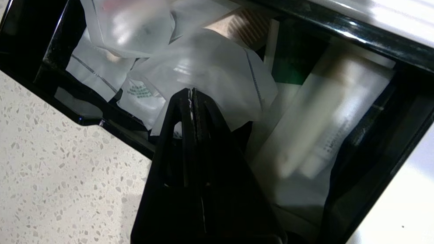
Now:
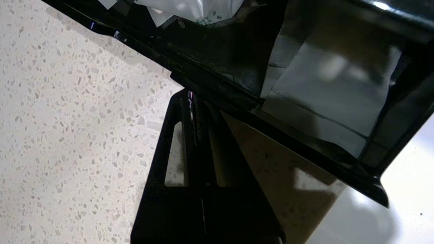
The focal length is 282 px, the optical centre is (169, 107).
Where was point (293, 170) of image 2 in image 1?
hidden
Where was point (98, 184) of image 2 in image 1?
[100, 210]
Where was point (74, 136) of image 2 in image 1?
[75, 162]
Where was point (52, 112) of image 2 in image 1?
[52, 138]
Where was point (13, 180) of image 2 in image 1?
[7, 209]
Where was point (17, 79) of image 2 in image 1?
[15, 105]
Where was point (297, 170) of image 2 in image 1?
hidden
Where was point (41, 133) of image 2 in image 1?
[39, 159]
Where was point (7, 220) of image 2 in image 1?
out of view
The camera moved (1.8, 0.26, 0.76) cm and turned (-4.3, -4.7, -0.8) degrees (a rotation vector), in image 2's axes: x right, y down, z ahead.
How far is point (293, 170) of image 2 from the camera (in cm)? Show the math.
Same point in image 1: hidden, so can't triangulate
Estimated depth ~ 15.0 cm
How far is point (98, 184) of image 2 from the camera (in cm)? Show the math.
Same point in image 1: (100, 210)
Lens distortion: small
Without the rotation = (100, 210) rotated by (4.3, 4.7, 0.8) degrees = (124, 184)
Shift in x = 124 - 98 = 26 px
Pixels from centre = 124 - 169 = -45 px
Depth = (focal length * move right - pixels from centre * move ahead) / shift = (282 * 1.8 - (-45) * 0.76) / 26 = (507.6 - (-34.2)) / 26 = 541.8 / 26 = 20.8 cm
